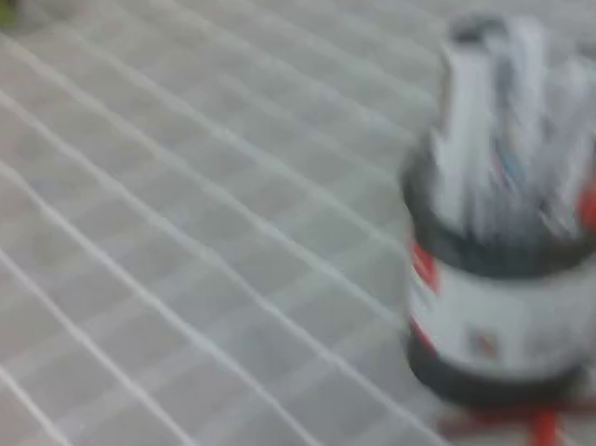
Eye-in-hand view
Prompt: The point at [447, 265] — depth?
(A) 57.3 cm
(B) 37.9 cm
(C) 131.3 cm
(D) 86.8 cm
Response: (B)

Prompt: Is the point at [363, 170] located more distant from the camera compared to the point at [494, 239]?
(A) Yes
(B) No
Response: (A)

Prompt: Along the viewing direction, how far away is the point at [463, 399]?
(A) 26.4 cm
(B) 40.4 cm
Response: (B)

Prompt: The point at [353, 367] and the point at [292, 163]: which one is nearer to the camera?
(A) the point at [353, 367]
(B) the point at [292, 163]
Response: (A)

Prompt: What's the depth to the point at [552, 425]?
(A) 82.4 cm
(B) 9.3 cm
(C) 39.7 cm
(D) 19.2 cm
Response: (C)

